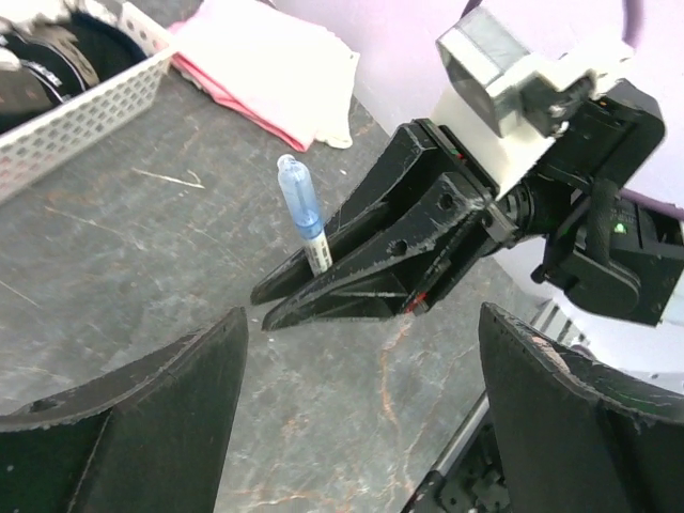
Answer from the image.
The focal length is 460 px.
**How much distance separates the camera from pixel x=385, y=477?
(A) 41.8 centimeters
(B) 11.6 centimeters
(C) 79.5 centimeters
(D) 22.0 centimeters**
A

**How far is pixel x=102, y=422 from where the picture was taken?
(A) 3.7 centimeters
(B) 6.9 centimeters**
B

**In this picture, how far from the camera is pixel x=548, y=379?
(A) 27.4 centimeters
(B) 48.3 centimeters
(C) 8.9 centimeters
(D) 15.6 centimeters**
C

**Straight-line distance, pixel x=548, y=379 to pixel x=68, y=183?
(A) 44.8 centimeters
(B) 83.9 centimeters**
A

**Work out how far pixel x=615, y=475 is from the camera's viewpoint.
(A) 9.2 centimeters
(B) 6.5 centimeters**
B

**What's the range from the camera to pixel x=204, y=117?
(A) 127.9 centimeters
(B) 83.9 centimeters
(C) 55.1 centimeters
(D) 36.1 centimeters**
C

**Which object, pixel x=305, y=158 or pixel x=68, y=183, has more distance to the camera?
(A) pixel x=68, y=183
(B) pixel x=305, y=158**
B

